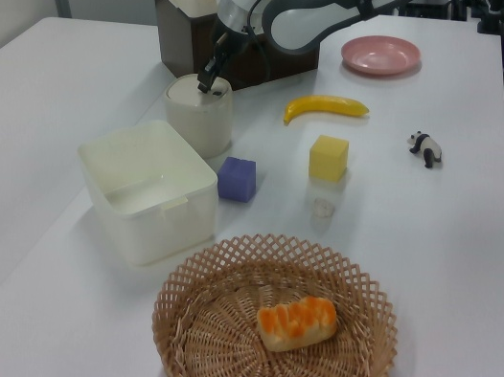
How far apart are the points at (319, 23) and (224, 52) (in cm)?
23.4
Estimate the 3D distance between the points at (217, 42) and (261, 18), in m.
0.10
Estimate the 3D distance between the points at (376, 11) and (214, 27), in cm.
31.5
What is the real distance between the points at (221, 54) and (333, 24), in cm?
25.4
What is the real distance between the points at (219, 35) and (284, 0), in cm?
19.2
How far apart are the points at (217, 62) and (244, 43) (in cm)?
6.2
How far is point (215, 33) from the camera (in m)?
1.07
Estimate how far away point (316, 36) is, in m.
0.91
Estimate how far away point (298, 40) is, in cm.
90.9
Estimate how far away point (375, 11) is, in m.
0.86
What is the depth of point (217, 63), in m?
1.10
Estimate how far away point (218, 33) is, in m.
1.06
